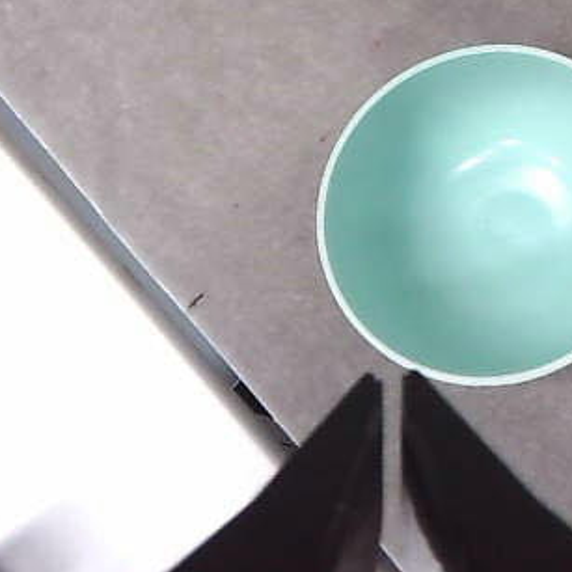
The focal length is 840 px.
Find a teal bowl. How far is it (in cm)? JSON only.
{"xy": [494, 196], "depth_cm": 33.9}
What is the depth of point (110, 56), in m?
0.423
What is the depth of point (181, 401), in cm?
35.8
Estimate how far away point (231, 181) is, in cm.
38.3
